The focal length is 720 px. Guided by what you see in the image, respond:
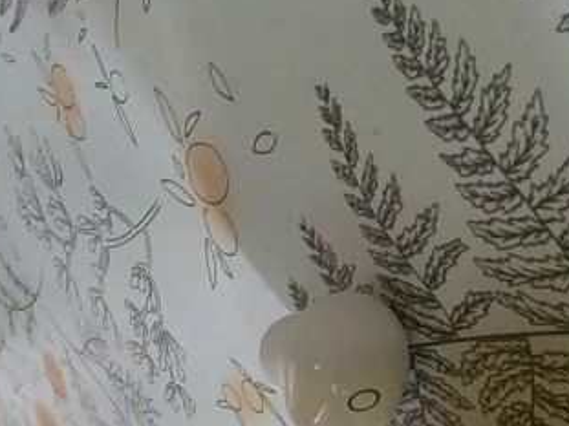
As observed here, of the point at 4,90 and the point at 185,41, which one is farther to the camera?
the point at 4,90

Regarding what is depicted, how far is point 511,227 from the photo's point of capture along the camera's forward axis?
7.2 cm

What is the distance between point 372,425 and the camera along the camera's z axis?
9.3 cm

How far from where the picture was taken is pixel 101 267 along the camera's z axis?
7.03 inches

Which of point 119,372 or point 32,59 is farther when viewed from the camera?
point 119,372

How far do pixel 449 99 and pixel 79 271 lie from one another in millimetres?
142

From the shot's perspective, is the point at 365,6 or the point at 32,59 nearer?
the point at 365,6

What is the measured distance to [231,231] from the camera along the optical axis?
0.392 ft

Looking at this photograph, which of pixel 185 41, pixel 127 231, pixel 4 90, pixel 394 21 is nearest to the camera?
pixel 394 21

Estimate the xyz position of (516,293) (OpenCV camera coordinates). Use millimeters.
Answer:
(24, 8, 74)

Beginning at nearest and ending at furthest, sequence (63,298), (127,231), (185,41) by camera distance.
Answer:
1. (185,41)
2. (127,231)
3. (63,298)

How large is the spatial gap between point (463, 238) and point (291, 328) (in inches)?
1.09

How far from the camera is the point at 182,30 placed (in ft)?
0.365

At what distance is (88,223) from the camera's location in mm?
175

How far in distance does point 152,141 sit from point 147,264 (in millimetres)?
32

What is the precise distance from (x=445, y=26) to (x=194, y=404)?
11.2 cm

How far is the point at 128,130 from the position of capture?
0.455 feet

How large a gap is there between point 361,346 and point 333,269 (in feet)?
0.046

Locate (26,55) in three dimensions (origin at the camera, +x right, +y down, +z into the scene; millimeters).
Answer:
(-62, -38, 172)

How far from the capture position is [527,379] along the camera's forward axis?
77 mm

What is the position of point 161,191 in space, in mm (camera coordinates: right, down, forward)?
(-23, -4, 136)

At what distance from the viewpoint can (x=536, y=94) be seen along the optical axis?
0.065 metres
